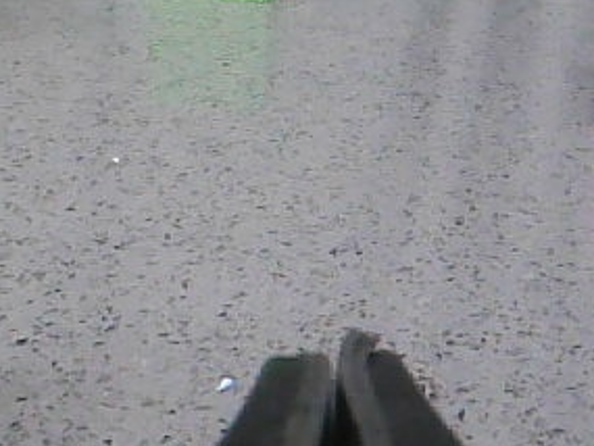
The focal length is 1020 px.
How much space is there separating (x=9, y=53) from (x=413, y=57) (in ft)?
0.548

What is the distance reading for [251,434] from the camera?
0.099 meters

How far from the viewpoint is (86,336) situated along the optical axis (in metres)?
0.248

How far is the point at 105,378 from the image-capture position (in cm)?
23.5

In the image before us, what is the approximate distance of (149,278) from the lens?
271 millimetres

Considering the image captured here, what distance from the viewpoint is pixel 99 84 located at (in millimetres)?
387

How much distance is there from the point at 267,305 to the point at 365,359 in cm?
14.6

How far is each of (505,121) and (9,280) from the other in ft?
0.641

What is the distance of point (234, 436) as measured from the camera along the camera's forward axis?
9.8 centimetres

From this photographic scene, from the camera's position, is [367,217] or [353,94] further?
[353,94]

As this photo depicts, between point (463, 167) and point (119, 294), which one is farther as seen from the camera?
point (463, 167)

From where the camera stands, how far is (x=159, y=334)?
0.250m

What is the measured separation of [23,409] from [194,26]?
0.264 metres

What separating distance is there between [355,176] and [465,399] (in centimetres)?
11.3

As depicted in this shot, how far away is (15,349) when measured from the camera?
0.794 ft

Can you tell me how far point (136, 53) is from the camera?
1.373ft

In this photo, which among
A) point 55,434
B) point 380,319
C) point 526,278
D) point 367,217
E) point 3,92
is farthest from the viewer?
point 3,92

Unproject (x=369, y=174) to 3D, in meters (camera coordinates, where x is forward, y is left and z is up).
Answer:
(0.333, -0.024, 0.016)

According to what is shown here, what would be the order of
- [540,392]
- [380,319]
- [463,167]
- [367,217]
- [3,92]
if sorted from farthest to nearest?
[3,92], [463,167], [367,217], [380,319], [540,392]

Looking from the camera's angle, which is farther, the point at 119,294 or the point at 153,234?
the point at 153,234

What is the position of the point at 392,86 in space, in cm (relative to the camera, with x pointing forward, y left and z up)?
(40.3, -3.8, 5.4)

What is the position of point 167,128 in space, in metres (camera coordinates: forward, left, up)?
(0.356, 0.045, 0.033)

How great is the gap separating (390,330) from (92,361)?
0.073 metres
